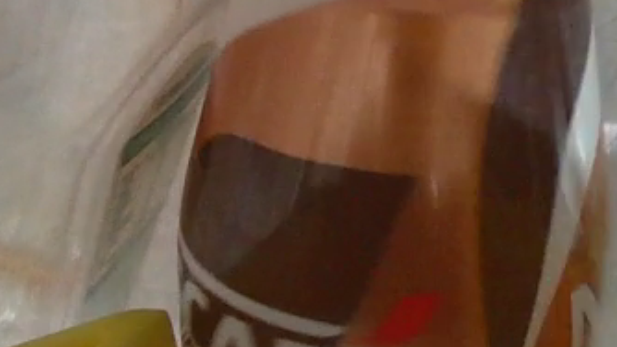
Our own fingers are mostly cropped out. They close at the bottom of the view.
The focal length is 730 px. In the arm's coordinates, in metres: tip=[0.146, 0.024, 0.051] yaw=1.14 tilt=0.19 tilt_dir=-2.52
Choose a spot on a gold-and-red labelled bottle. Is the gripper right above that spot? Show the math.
Gold-and-red labelled bottle: at (392, 215)
Where the gripper would land: (405, 344)
Error right in the image ≈ 0.001 m
Error up in the image ≈ 0.028 m
Image right, in the arm's axes = (cos(yaw), sin(yaw)) = (cos(1.14), sin(1.14)) = (0.418, 0.909)
Image up, in the arm's axes = (-sin(yaw), cos(yaw)) = (-0.909, 0.418)
Move = error right × image right + error up × image up = 0.001 × (0.418, 0.909) + 0.028 × (-0.909, 0.418) = (-0.025, 0.013) m
New position = tip + move = (0.146, 0.024) + (-0.025, 0.013) = (0.121, 0.037) m
Length of the move = √((-0.025)² + 0.013²) = 0.028 m
Lined up (within 0.02 m)? 0.028 ≥ 0.02, so no
